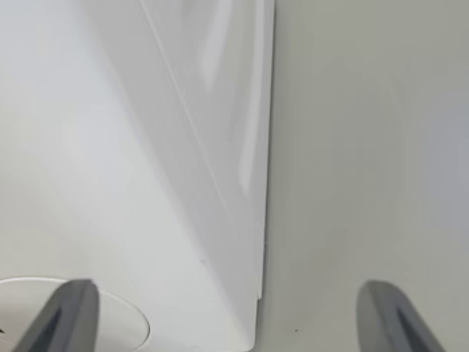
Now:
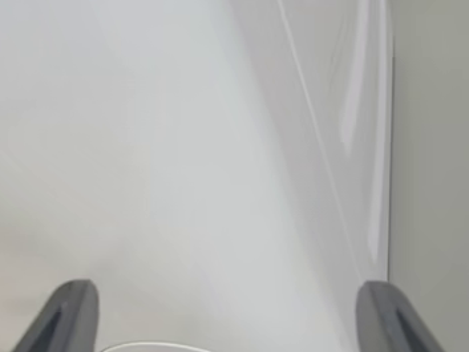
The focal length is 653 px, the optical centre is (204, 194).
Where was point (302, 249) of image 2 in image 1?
[150, 169]
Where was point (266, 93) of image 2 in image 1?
[94, 10]
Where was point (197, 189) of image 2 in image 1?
[39, 111]
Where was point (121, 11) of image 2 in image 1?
out of view
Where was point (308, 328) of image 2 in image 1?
[170, 251]
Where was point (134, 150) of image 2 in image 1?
out of view
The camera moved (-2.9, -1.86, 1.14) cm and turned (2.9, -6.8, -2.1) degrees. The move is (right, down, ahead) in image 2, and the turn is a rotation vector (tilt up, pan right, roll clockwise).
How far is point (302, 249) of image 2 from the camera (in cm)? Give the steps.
In image 1: (150, 169)
Lens distortion: small
With the camera's turn undone = (150, 169) rotated by (-2.9, 6.8, 2.1) degrees = (228, 202)
Shift in x = 228 - 302 = -74 px
Pixels from centre = 228 - 204 = 24 px
Depth = (focal length · move right - pixels from centre · move ahead) / shift = (653 · (-2.9) - 24 · 1.14) / (-74) = (-1893.7 - 27.36) / (-74) = -1921.06 / (-74) = 26.0 cm
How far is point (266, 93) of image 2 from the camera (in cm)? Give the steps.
In image 1: (94, 10)
Lens distortion: small
With the camera's turn undone = (94, 10) rotated by (-2.9, 6.8, 2.1) degrees = (179, 45)
Shift in x = 179 - 266 = -87 px
Pixels from centre = 179 - 204 = -25 px
Depth = (focal length · move right - pixels from centre · move ahead) / shift = (653 · (-2.9) - (-25) · 1.14) / (-87) = (-1893.7 - (-28.5)) / (-87) = -1865.2 / (-87) = 21.4 cm
